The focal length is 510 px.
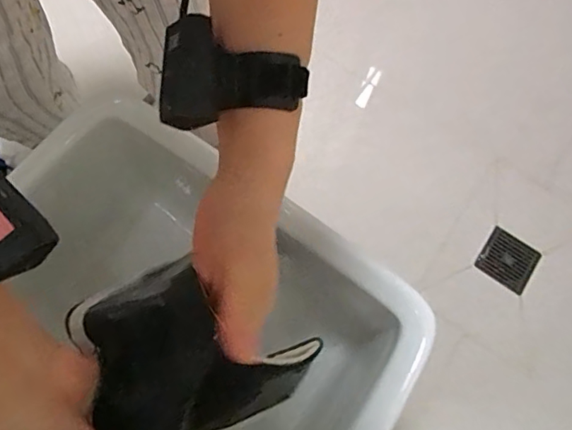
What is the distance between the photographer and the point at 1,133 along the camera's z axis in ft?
2.25

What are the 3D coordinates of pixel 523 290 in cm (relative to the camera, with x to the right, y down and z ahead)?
(43.7, 13.1, 99.8)

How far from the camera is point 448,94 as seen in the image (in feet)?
3.71

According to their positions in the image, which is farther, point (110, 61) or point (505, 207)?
point (505, 207)

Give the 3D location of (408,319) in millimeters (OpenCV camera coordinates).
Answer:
(117, 98, 522)

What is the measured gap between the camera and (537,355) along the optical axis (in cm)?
95.6

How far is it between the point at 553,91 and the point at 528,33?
149 mm

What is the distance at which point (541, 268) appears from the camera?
1015mm

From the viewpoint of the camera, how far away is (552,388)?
930mm

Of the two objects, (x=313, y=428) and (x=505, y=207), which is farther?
(x=505, y=207)

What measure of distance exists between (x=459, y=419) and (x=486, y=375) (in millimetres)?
90

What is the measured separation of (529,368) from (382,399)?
0.55m

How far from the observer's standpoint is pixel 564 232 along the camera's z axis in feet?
3.39

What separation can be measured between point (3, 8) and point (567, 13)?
3.901 feet

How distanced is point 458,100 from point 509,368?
1.789 feet

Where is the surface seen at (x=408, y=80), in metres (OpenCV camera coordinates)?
(0.272, -0.305, 1.133)

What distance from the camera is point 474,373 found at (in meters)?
0.98

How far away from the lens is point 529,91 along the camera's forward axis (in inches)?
45.28

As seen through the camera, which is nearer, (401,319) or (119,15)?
(401,319)

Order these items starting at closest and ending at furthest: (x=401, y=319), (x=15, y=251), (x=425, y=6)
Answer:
(x=15, y=251)
(x=401, y=319)
(x=425, y=6)

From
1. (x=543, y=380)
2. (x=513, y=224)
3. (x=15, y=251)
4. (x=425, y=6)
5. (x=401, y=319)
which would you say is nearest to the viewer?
(x=15, y=251)

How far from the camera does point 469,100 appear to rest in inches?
44.69

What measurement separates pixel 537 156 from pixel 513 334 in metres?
0.37
